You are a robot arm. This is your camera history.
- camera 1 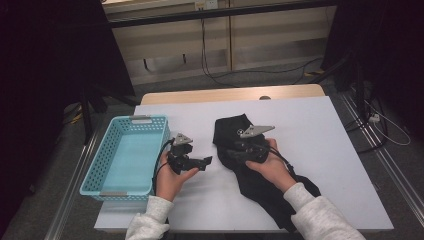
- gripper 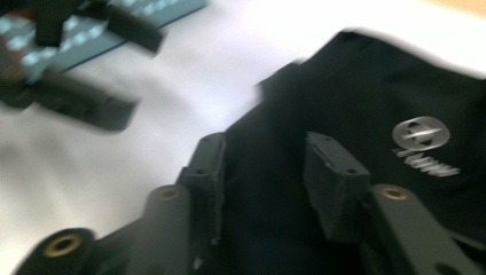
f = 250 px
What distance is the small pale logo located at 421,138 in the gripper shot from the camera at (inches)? 6.4 in
